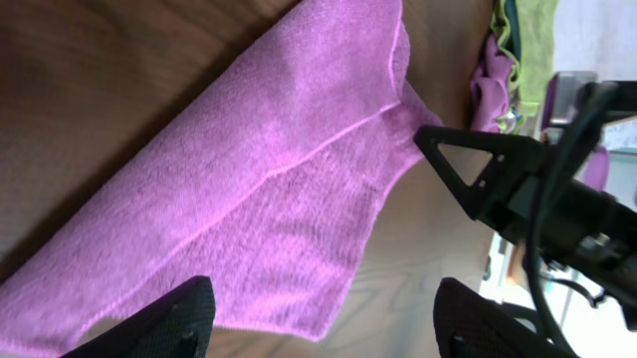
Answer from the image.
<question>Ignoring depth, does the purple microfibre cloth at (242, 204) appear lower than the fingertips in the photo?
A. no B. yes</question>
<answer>A</answer>
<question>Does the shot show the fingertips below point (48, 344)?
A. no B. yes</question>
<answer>A</answer>
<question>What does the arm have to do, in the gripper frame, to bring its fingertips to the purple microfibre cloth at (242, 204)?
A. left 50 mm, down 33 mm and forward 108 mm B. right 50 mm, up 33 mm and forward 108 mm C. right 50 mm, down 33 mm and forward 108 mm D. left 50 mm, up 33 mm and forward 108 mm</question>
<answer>A</answer>
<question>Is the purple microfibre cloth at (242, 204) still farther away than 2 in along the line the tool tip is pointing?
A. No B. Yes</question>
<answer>B</answer>
